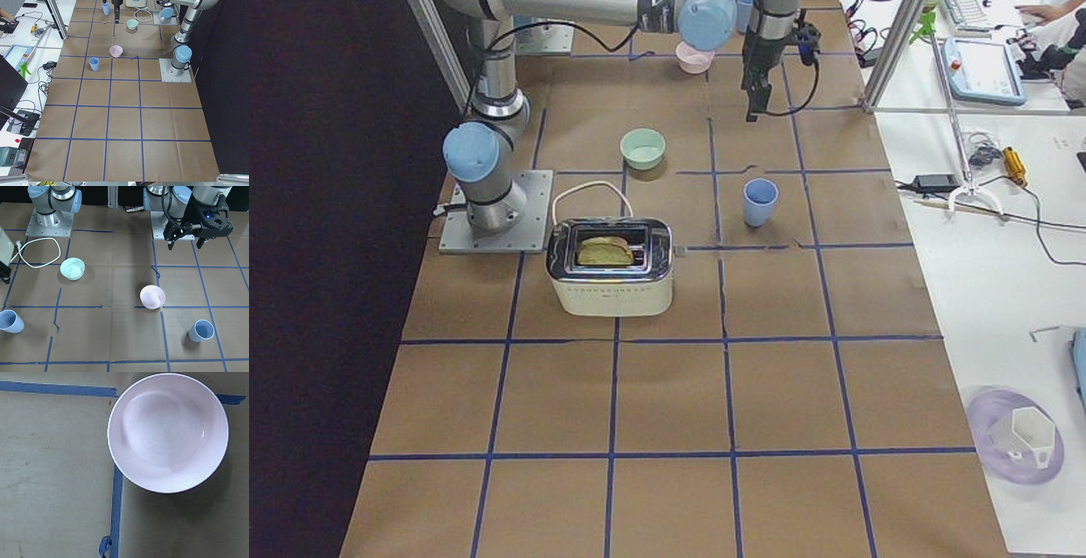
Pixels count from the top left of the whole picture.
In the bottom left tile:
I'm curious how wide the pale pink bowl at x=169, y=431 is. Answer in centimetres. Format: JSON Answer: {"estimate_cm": 12.0}
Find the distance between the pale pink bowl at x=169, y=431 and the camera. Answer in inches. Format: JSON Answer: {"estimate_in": 20.1}
